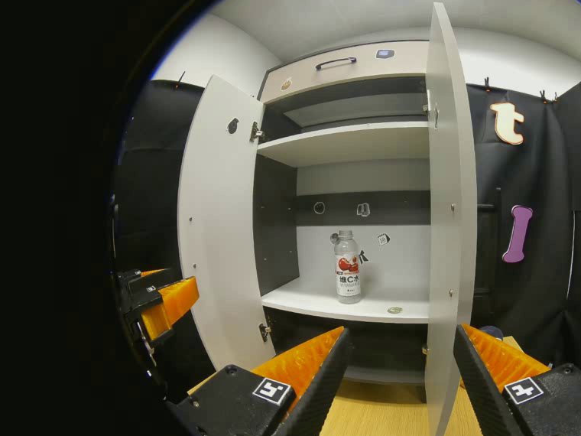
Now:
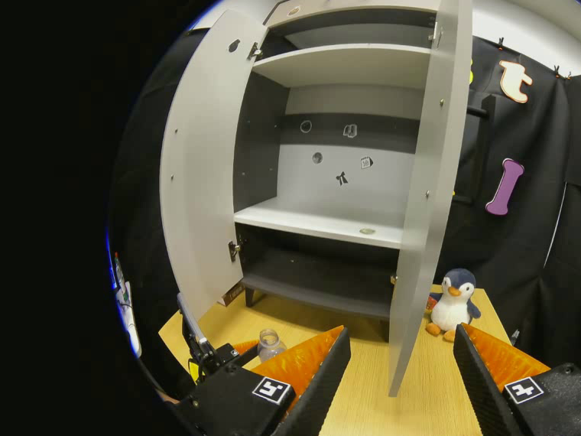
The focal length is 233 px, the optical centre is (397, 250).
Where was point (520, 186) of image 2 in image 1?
[531, 228]
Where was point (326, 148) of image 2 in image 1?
[342, 228]
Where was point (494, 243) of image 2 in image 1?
[515, 290]
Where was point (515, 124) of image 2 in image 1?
[517, 168]
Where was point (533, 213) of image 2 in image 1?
[547, 251]
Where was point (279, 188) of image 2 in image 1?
[301, 270]
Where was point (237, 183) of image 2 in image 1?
[260, 267]
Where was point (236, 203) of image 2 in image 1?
[262, 286]
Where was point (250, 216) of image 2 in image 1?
[276, 300]
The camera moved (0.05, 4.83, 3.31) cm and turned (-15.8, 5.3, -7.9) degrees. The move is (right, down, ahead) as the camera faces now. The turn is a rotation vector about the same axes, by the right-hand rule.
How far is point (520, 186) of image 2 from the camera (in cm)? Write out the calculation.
Match in image 1: (531, 228)
Lens distortion: too large to triangulate
Depth ≈ 93.5 cm
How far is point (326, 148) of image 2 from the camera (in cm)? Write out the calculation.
Match in image 1: (342, 228)
Lens distortion: too large to triangulate
Depth ≈ 55.4 cm
